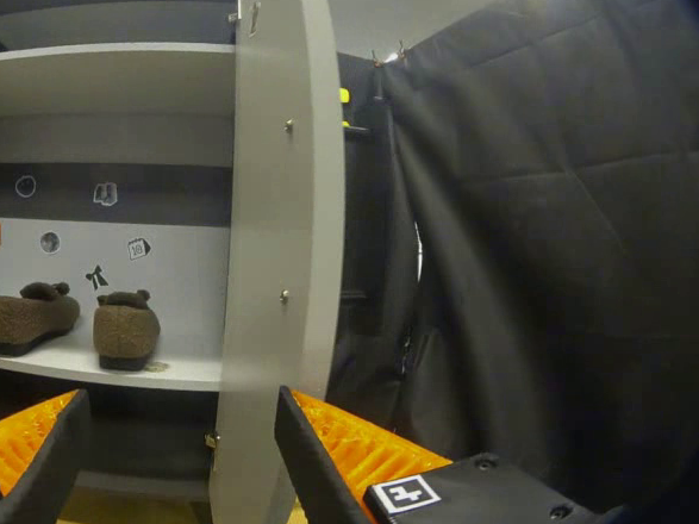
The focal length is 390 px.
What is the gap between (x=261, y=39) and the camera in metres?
0.258

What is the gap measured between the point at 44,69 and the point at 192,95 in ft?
0.847

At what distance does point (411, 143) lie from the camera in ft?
4.177

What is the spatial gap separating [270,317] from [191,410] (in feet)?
1.784

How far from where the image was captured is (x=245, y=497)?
21.7 centimetres

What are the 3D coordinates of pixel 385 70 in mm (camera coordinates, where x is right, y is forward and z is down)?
(215, 1351, -825)

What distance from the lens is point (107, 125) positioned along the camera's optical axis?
580 millimetres

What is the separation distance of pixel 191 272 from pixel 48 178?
1.183ft

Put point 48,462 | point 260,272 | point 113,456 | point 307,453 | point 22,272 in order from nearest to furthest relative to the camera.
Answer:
1. point 48,462
2. point 307,453
3. point 260,272
4. point 113,456
5. point 22,272

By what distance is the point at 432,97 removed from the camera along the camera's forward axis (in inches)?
45.88

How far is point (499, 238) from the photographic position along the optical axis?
3.208 feet

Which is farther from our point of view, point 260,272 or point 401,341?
point 401,341

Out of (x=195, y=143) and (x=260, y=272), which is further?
(x=195, y=143)

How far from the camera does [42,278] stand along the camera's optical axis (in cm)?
54.6

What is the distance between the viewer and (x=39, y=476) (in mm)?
62

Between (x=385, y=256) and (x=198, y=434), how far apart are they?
36.33 inches

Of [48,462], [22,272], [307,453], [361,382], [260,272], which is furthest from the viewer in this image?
[361,382]

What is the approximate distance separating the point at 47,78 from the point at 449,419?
1289mm

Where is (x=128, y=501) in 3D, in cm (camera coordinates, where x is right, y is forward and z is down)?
(-29.6, 43.2, 46.4)

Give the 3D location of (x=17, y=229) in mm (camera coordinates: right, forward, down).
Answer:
(-621, 517, -66)

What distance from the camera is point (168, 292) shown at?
650mm

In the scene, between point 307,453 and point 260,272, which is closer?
point 307,453

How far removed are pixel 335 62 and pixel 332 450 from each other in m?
0.187
